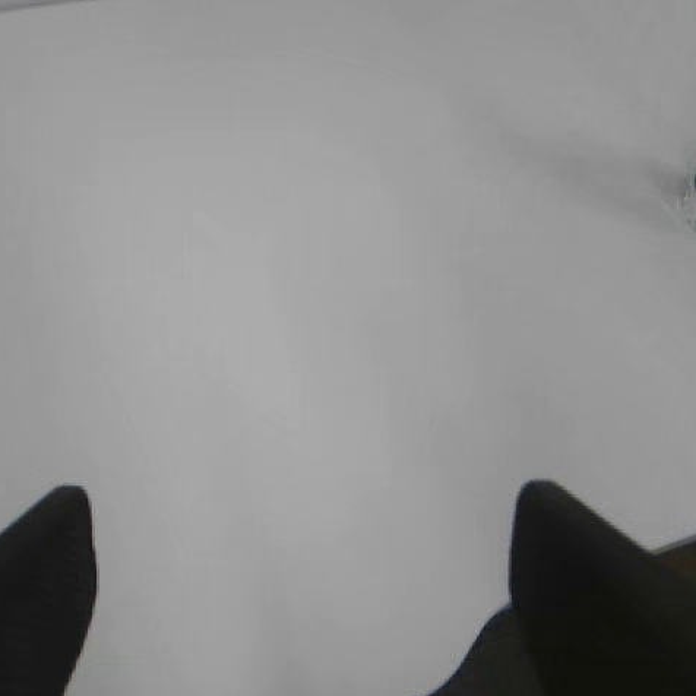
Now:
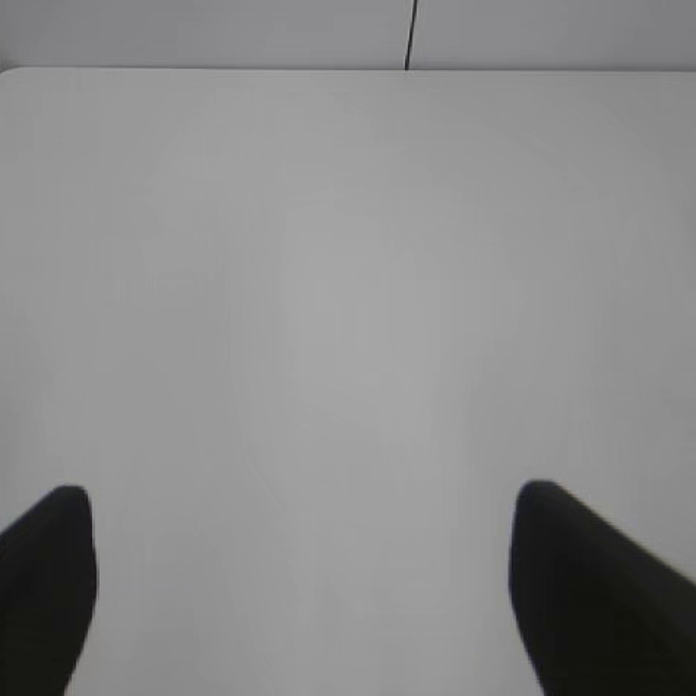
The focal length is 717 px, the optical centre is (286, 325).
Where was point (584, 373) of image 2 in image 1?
[394, 276]
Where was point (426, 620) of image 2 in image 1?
[295, 555]
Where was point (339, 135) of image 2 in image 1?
[106, 75]
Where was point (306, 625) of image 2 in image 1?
[180, 597]
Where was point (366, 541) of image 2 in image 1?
[223, 496]
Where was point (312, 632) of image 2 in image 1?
[187, 603]
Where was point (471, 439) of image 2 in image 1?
[304, 366]
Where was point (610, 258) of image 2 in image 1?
[398, 156]
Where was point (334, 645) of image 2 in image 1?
[212, 608]
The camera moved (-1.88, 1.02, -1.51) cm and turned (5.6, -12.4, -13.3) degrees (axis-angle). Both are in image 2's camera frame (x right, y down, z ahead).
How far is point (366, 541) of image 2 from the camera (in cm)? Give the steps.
Match in image 1: (223, 496)
Lens distortion: small
Without the rotation = (223, 496) rotated by (-5.6, 12.4, 13.3) degrees = (331, 570)
Parallax in x = 331 - 366 = -35 px
Pixels from centre = 331 - 286 = 45 px
Depth = (focal length * move right - pixels from centre * move ahead) / parallax = (717 * (-1.88) - 45 * (-1.51)) / (-35) = (-1347.96 - (-67.95)) / (-35) = -1280.01 / (-35) = 36.6 cm
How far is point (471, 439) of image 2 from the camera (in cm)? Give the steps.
Match in image 1: (304, 366)
Lens distortion: small
Without the rotation = (304, 366) rotated by (-5.6, 12.4, 13.3) degrees = (444, 460)
Parallax in x = 444 - 471 = -27 px
Pixels from centre = 444 - 286 = 158 px
Depth = (focal length * move right - pixels from centre * move ahead) / parallax = (717 * (-1.88) - 158 * (-1.51)) / (-27) = (-1347.96 - (-238.58)) / (-27) = -1109.38 / (-27) = 41.1 cm
